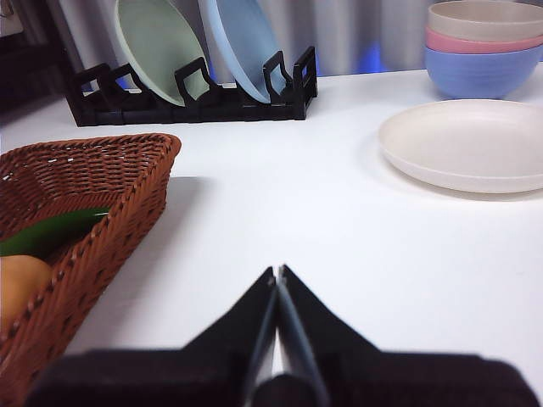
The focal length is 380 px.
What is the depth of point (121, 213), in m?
0.272
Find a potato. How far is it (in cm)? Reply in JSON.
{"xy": [19, 284], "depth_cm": 22.3}
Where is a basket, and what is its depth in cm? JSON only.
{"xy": [94, 187], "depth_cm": 41.0}
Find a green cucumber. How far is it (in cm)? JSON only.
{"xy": [51, 231], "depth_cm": 31.5}
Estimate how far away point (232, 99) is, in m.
0.624
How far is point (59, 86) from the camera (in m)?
0.900
